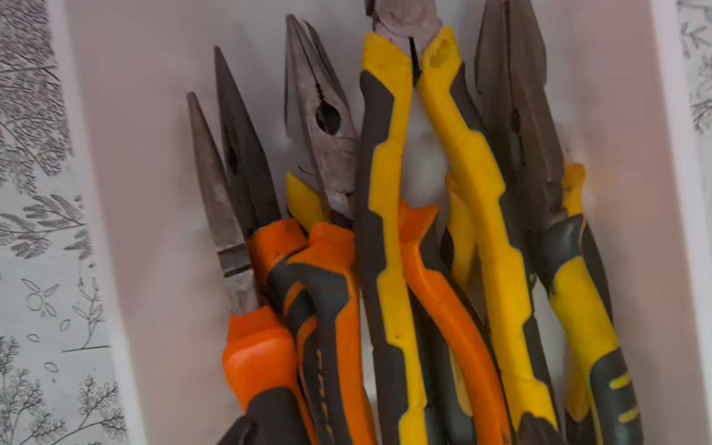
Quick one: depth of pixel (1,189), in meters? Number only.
0.230

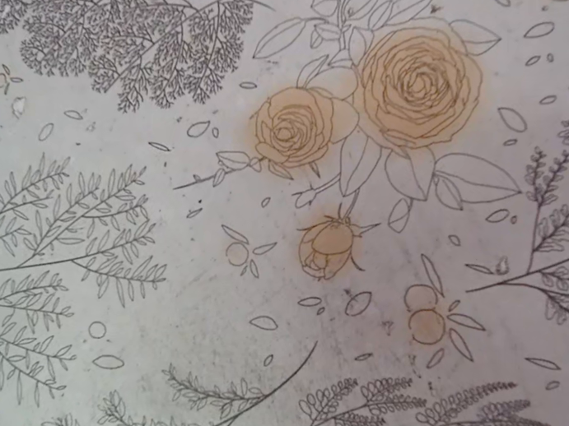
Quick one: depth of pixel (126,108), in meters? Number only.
0.203

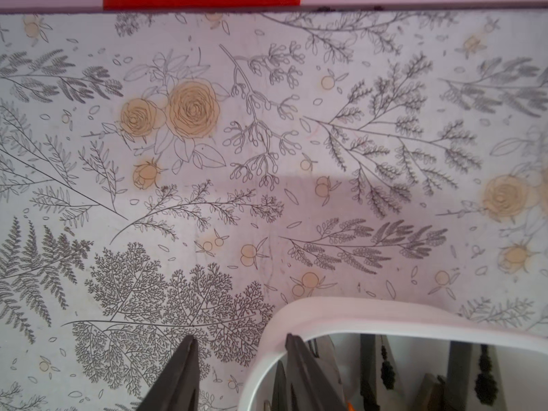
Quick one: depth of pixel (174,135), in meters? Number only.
0.162

